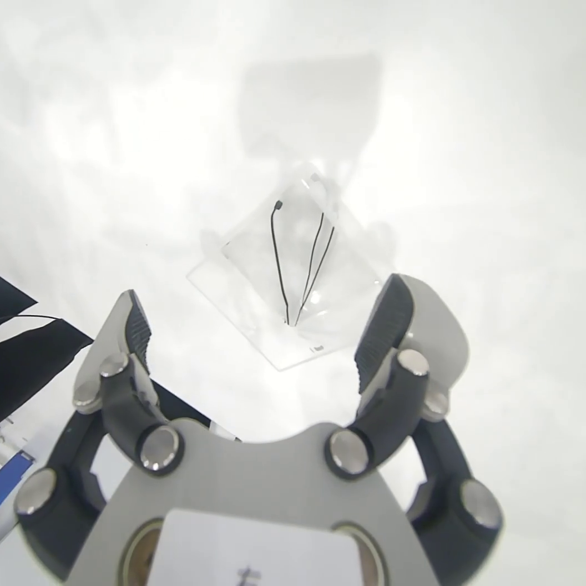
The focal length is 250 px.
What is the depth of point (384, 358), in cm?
7.8
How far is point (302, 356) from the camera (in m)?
0.213
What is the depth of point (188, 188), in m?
0.167
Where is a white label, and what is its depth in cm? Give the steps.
Pixel: (202, 548)
Endpoints: (157, 547), (357, 547)
Span in pixels = 357 - 157 = 200 px
Physical span ≈ 3.7 cm
Distance from the camera = focal length · physical span / span in pixels = 250 · 3.7 / 200 = 4.6 cm
